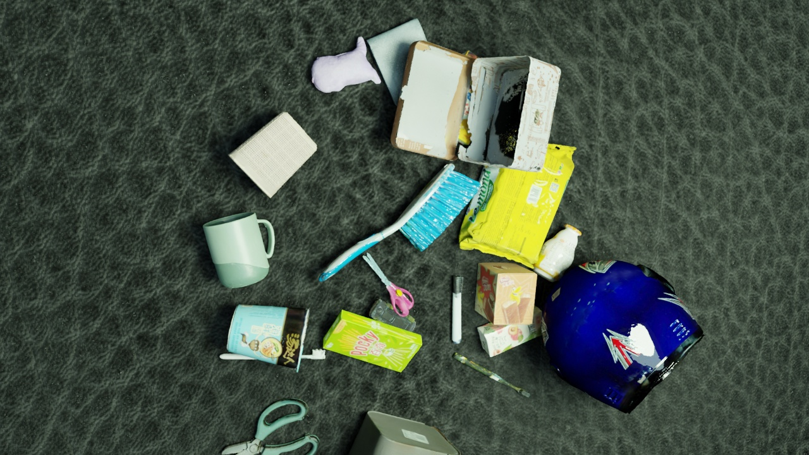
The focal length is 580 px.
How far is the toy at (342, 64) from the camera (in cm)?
95.3
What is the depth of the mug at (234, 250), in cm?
94.2
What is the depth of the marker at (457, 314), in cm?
108.5
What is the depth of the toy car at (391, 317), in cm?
104.5
